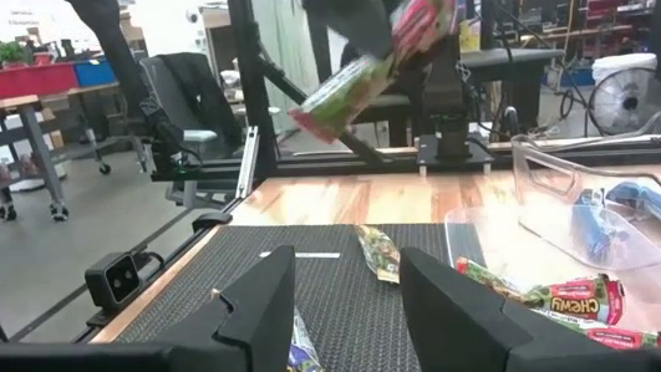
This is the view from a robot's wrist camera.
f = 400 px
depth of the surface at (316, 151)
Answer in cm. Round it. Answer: 90 centimetres
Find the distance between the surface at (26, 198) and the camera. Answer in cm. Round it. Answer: 392 centimetres
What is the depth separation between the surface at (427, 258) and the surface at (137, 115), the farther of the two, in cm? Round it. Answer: 73 centimetres
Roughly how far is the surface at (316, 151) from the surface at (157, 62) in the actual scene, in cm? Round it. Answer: 140 centimetres
